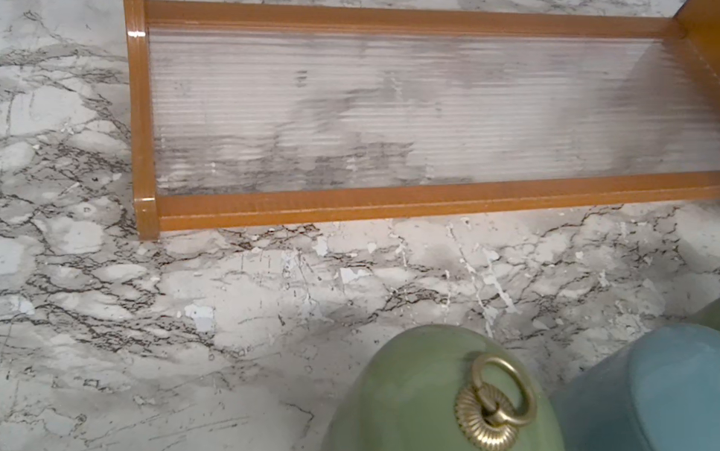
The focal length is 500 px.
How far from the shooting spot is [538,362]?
29.4 cm

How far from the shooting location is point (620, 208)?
38.8 centimetres

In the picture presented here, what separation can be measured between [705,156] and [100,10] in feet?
1.579

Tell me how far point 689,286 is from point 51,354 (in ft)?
1.268

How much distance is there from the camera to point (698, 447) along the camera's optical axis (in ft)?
0.637

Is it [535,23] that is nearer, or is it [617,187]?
[617,187]

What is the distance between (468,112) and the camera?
399 mm

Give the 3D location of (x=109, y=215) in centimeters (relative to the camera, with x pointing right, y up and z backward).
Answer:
(-14.3, 0.5, -26.7)

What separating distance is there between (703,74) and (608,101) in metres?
0.108

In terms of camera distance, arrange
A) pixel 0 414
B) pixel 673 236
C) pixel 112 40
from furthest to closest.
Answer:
1. pixel 673 236
2. pixel 112 40
3. pixel 0 414

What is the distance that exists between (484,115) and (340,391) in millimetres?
238

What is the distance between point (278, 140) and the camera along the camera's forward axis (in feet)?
1.088

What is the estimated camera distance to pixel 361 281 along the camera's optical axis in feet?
0.955

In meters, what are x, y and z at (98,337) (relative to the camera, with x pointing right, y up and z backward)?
(-0.129, -0.052, -0.228)

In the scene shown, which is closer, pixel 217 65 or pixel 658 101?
pixel 217 65

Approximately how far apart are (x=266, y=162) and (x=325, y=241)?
65 millimetres

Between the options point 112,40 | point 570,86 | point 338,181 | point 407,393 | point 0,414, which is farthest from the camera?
point 570,86

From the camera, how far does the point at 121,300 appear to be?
0.243 metres

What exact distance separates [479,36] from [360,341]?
0.296m

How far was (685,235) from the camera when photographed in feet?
1.276

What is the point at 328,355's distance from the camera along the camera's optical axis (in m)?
0.259

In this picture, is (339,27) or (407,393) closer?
(407,393)

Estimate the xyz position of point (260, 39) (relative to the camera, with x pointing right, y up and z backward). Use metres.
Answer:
(-0.078, 0.130, -0.380)
